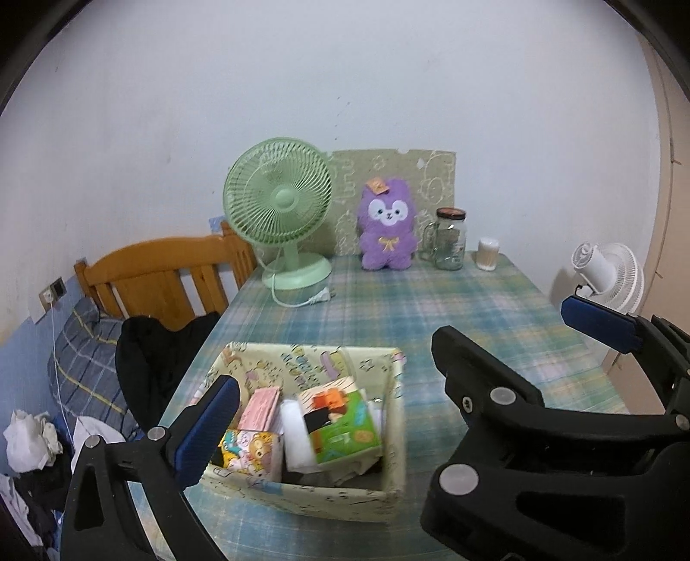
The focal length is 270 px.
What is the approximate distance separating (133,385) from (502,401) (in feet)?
2.842

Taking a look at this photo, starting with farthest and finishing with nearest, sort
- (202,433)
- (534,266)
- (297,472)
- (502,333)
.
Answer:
(534,266), (502,333), (297,472), (202,433)

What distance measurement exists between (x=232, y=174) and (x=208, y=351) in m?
0.314

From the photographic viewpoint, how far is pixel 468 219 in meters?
0.649

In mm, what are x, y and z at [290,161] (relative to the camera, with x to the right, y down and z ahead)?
(-103, -252, 422)

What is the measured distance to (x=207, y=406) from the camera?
82 millimetres

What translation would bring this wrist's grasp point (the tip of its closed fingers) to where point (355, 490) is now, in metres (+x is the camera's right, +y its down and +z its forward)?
(0.005, 0.091, 0.015)

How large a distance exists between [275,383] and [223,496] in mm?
155

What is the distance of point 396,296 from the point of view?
524 millimetres

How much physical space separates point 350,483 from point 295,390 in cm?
12.6

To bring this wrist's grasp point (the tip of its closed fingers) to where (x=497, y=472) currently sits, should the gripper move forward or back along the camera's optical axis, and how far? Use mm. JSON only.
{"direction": "back", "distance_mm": 95}

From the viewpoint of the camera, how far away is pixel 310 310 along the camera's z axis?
50.7 centimetres

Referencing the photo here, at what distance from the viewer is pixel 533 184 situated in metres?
0.573

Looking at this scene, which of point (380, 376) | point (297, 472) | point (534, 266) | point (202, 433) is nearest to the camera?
point (202, 433)

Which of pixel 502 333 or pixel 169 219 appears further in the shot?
pixel 169 219

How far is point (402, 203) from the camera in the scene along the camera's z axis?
583 millimetres

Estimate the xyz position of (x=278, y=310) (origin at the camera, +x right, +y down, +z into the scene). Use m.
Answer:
(-0.138, 0.017, 0.515)

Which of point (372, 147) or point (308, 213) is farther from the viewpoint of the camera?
point (372, 147)

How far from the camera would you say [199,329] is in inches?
31.32

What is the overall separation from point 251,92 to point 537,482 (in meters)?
0.769

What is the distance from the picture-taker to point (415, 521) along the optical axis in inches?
7.21

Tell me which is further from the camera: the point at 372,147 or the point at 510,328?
the point at 372,147

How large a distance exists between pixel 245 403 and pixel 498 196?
29.66 inches

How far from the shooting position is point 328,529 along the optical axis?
0.603ft

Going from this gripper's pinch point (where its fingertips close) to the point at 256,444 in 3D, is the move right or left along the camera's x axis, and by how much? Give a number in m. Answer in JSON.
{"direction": "left", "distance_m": 0.081}

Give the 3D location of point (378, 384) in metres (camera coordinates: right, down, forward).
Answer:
(0.033, 0.090, 0.279)

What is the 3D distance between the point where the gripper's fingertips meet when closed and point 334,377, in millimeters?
156
